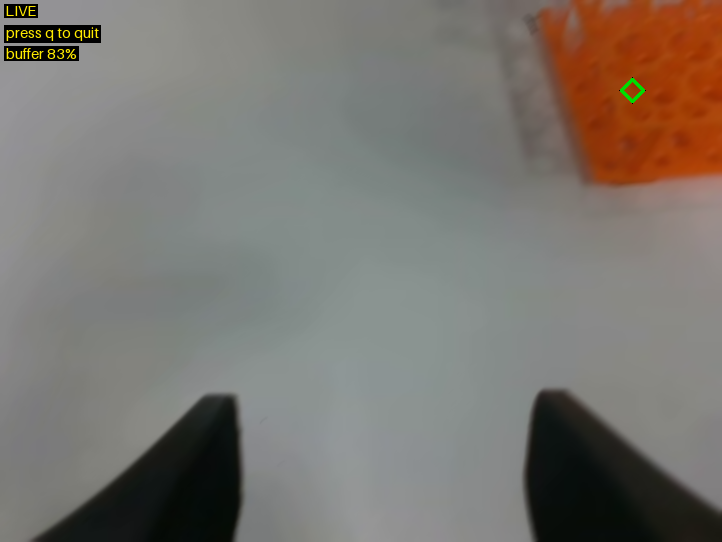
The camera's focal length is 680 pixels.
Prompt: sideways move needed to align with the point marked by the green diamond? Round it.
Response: right by 17cm

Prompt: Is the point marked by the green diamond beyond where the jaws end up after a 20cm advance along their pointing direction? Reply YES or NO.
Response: YES

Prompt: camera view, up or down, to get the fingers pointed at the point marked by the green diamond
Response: up

